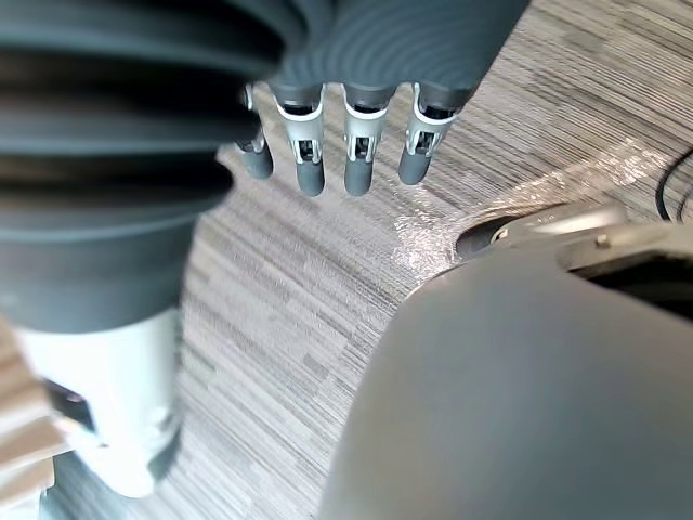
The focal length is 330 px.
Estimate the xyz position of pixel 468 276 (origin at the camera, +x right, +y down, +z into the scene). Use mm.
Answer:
(61, 2, 152)

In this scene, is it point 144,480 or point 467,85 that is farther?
point 144,480

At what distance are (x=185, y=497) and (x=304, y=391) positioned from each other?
1.731ft

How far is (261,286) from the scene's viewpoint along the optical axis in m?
0.707

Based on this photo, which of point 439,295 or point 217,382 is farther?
point 217,382

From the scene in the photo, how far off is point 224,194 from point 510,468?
0.108 meters

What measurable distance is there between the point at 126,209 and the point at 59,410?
97mm

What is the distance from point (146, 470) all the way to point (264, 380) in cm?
61.9

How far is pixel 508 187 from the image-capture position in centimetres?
50.8

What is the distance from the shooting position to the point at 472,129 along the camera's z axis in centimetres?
51.4

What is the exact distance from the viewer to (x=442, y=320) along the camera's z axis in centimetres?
14.2

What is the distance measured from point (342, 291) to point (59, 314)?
56.3cm

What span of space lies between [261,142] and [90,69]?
10.5cm

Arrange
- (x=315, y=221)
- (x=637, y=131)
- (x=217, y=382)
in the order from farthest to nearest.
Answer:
(x=217, y=382) → (x=315, y=221) → (x=637, y=131)

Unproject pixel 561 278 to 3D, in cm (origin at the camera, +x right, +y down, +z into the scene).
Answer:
(9.1, 0.2, 13.3)

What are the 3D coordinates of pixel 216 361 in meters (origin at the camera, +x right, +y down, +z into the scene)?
(-0.292, 0.212, 0.784)

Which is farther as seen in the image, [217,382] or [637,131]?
[217,382]

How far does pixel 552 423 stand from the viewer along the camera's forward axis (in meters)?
0.096

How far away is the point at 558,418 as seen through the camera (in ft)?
0.317

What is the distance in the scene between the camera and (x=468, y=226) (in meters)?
0.537

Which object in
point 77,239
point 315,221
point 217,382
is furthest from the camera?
point 217,382

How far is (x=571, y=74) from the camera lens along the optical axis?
46.2 centimetres

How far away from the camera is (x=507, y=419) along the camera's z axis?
0.333ft
